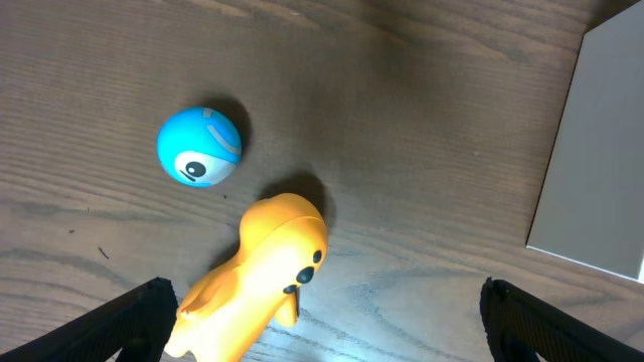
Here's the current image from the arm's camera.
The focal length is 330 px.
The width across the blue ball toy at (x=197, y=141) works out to 6 cm.
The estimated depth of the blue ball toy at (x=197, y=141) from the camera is 22 cm.
